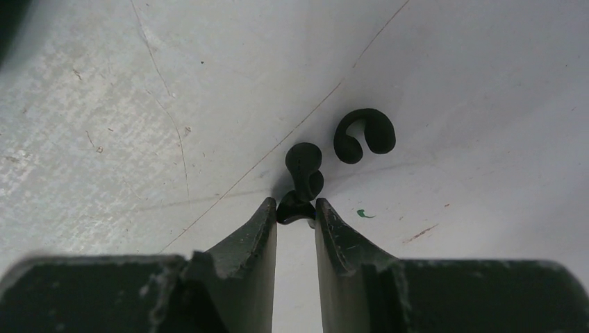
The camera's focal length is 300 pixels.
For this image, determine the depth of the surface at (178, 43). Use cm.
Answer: Roughly 10.4 cm.
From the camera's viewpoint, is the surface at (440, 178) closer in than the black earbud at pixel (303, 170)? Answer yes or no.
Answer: No.
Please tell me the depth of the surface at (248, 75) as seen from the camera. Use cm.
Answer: Roughly 11.4 cm.
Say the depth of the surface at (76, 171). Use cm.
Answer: Roughly 12.6 cm.
